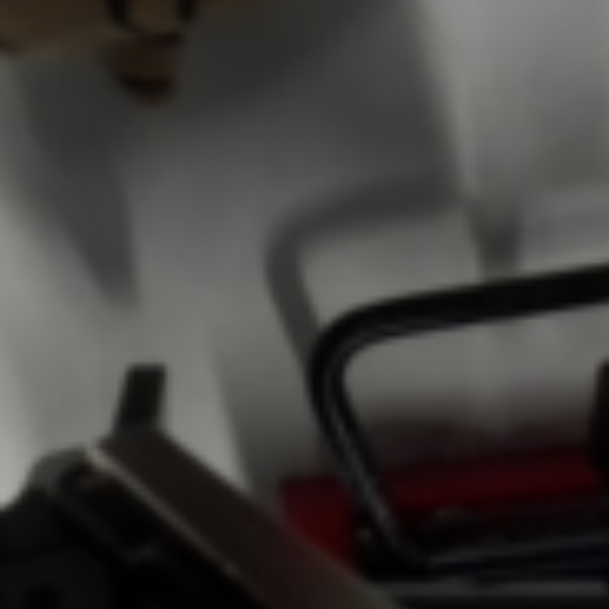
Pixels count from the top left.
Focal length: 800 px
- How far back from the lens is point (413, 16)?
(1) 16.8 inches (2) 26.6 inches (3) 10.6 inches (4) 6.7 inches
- (4) 6.7 inches
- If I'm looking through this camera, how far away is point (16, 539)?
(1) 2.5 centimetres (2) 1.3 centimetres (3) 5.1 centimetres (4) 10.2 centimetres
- (4) 10.2 centimetres
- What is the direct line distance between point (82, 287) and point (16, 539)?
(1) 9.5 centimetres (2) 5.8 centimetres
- (1) 9.5 centimetres
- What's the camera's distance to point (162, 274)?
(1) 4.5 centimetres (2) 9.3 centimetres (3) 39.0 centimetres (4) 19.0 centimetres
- (4) 19.0 centimetres
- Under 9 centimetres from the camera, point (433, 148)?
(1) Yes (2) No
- (2) No
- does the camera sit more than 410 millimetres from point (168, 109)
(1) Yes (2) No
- (2) No
